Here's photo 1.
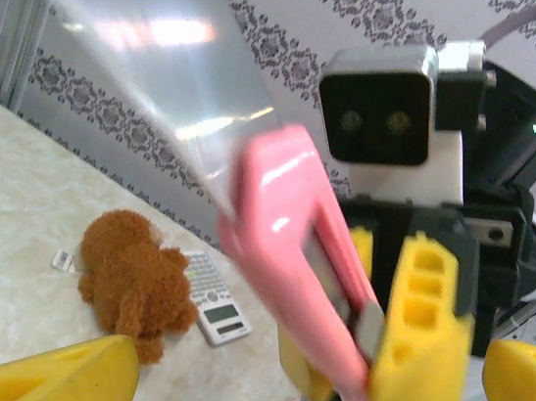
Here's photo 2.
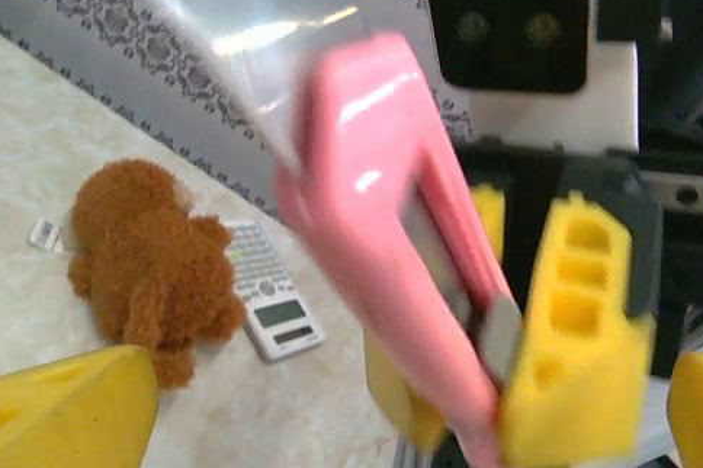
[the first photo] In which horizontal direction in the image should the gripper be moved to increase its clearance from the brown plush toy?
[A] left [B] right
[B] right

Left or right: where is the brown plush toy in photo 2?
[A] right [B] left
[B] left

